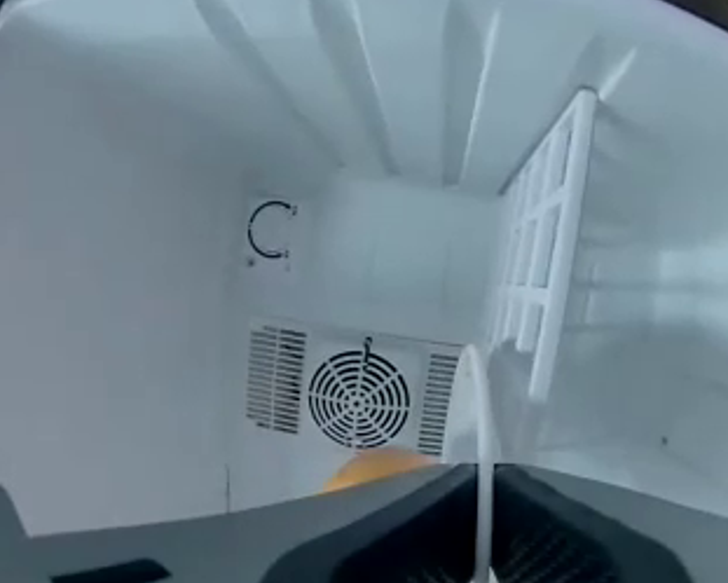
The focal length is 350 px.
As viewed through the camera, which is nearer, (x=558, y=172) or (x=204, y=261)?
(x=558, y=172)

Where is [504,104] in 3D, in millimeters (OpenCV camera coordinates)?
(52, -76, 124)

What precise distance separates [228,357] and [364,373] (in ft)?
0.39

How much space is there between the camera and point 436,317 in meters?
0.27

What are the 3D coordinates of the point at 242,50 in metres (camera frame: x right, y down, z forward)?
(-0.052, -0.091, 0.128)

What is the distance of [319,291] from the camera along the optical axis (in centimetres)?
28.7

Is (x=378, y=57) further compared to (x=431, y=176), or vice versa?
(x=431, y=176)

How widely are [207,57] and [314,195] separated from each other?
154 millimetres

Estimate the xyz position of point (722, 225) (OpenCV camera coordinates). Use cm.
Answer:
(21.7, -4.5, 14.4)

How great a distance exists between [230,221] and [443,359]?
7.98 inches

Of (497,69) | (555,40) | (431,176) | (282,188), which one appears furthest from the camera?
(282,188)

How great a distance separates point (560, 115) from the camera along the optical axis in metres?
0.12

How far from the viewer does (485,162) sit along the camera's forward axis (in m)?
0.19

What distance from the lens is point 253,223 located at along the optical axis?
29.9cm

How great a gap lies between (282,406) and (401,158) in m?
0.22

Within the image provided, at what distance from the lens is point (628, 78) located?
0.08 m

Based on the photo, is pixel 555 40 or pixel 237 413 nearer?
pixel 555 40

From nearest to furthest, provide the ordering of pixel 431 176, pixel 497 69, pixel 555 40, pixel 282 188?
pixel 555 40
pixel 497 69
pixel 431 176
pixel 282 188

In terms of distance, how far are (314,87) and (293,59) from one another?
0.02 metres

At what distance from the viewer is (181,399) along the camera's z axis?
27.1 centimetres

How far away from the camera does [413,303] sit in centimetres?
26.9

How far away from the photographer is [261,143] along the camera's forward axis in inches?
9.21

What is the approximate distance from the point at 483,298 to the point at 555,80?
17.8cm
